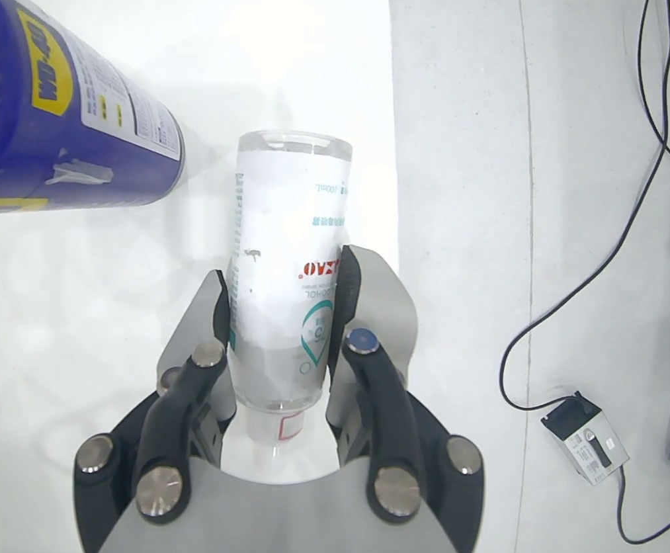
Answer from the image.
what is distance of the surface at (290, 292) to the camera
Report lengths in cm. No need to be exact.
around 10 centimeters
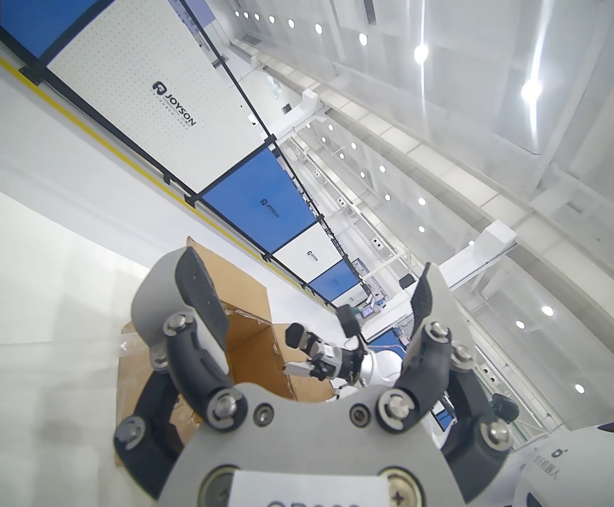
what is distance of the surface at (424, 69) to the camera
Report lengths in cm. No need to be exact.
around 707 centimeters
